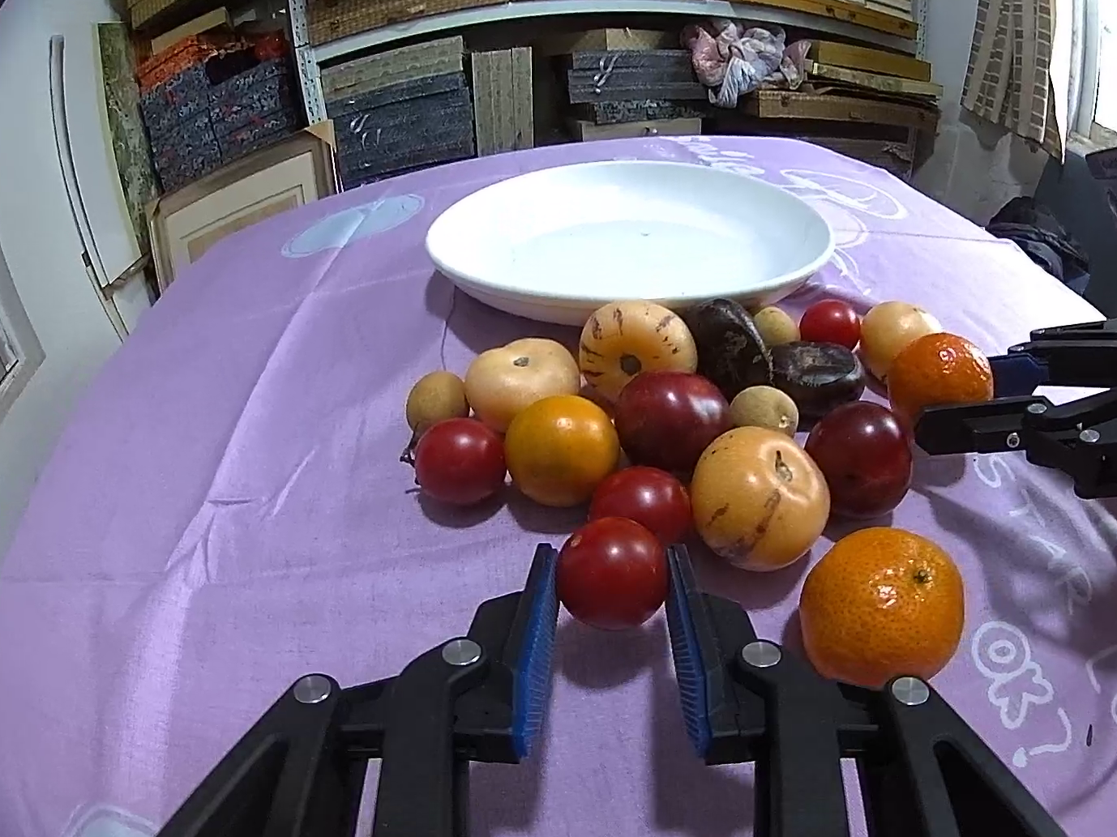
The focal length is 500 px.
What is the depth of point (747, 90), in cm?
109.5
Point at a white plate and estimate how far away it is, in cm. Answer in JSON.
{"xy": [554, 245], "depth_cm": 32.4}
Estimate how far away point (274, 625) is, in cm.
13.7
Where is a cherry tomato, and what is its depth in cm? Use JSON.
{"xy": [459, 456], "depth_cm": 15.7}
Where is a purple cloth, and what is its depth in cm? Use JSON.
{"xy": [225, 533], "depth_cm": 16.4}
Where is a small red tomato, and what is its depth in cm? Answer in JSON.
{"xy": [612, 577], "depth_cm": 11.2}
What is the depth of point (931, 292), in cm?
29.3
